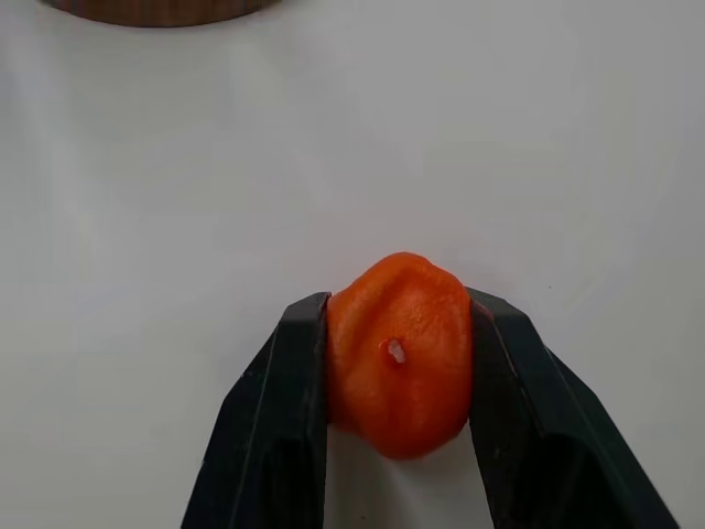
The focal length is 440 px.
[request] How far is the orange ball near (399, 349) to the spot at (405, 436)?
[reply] about 15 mm
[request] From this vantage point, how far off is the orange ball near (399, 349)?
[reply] about 80 mm
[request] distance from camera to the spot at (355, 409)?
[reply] about 77 mm
